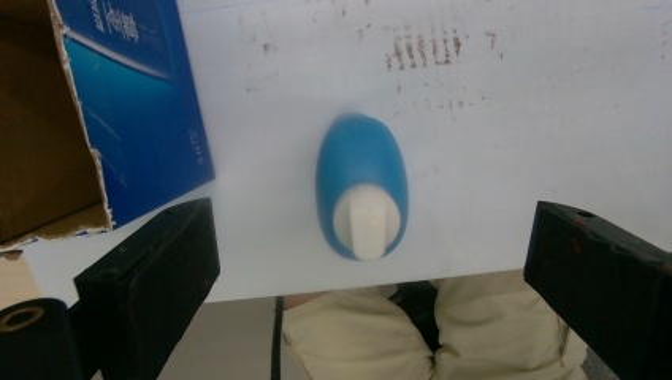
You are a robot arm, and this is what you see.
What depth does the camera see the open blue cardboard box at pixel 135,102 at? ~22.4 cm.
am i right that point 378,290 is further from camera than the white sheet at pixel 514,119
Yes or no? Yes.
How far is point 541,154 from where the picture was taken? ~34.4 cm.
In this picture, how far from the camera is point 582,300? ~7.9 cm.
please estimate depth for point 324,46 ~31.9 cm.
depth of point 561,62 ~32.4 cm.
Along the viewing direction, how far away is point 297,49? ~31.9 cm.
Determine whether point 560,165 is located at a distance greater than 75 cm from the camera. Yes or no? No.
